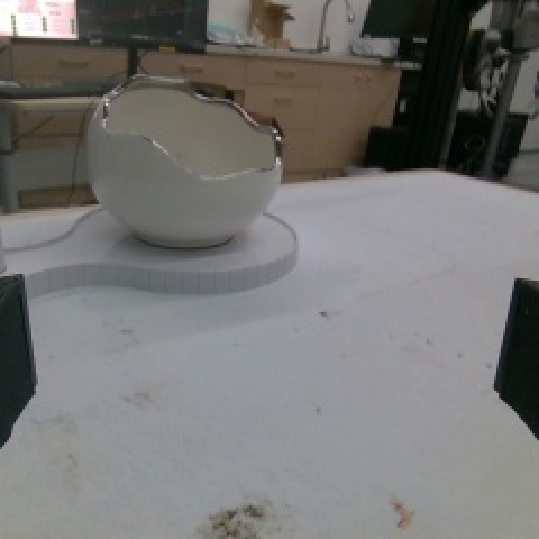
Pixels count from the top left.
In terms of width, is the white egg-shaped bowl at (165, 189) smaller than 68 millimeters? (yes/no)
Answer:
No.
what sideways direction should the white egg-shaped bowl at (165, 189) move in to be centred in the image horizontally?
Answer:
Right.
